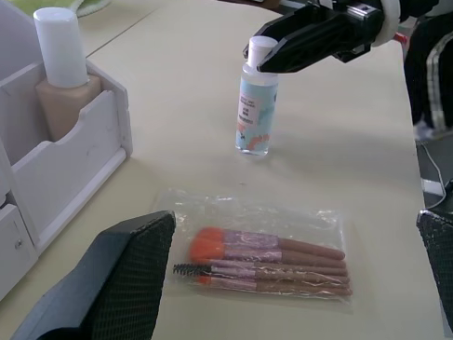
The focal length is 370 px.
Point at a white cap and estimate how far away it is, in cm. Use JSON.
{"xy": [58, 32], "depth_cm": 22.4}
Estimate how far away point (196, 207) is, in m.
0.287
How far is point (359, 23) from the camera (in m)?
0.272
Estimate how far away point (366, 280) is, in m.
0.255
